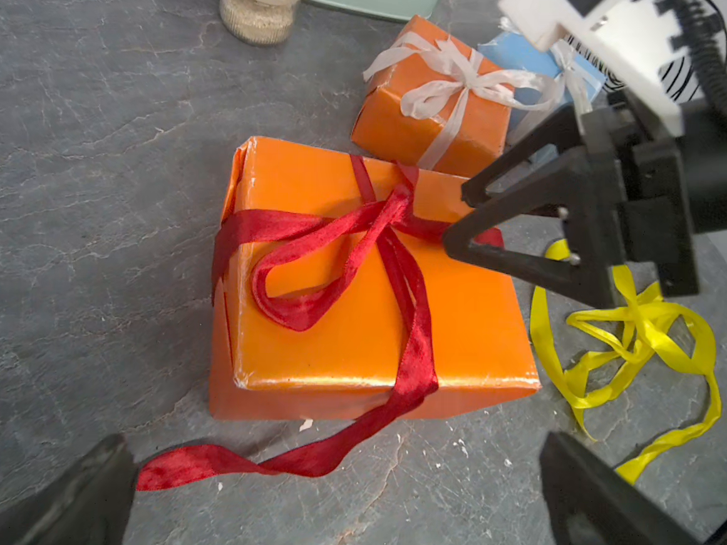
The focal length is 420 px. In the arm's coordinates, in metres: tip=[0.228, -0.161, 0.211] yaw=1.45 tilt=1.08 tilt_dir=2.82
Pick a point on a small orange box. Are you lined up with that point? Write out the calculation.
Small orange box: at (387, 126)
Spot straight below the gripper: (213, 483)
Gap right in the image: about 0.116 m
Gap up in the image: about 0.275 m
Image right, in the arm's axes = (cos(yaw), sin(yaw)) = (cos(1.45), sin(1.45)) = (0.121, 0.993)
Image up, in the arm's axes = (-sin(yaw), cos(yaw)) = (-0.993, 0.121)
Move = gap right * image right + gap up * image up = 0.116 * (0.121, 0.993) + 0.275 * (-0.993, 0.121) = (-0.259, 0.148) m
Target = tip + move = (0.228, -0.161) + (-0.259, 0.148) = (-0.031, -0.013) m
Distance to move = sqrt((-0.259)^2 + 0.148^2) = 0.298 m
Lined up (within 0.02 m)? 0.298 >= 0.02, so no
